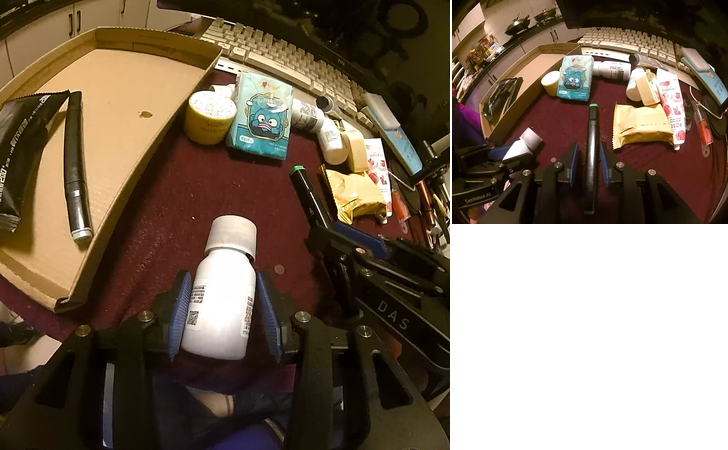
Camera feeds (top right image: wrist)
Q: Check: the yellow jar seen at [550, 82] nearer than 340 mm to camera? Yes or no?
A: Yes
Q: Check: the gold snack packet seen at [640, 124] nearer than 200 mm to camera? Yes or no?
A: Yes
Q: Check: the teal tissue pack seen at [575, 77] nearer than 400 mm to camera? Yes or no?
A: Yes
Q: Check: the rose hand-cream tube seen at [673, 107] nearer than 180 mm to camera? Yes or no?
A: Yes
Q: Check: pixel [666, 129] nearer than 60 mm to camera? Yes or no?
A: No
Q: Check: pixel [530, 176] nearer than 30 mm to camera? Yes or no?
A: No
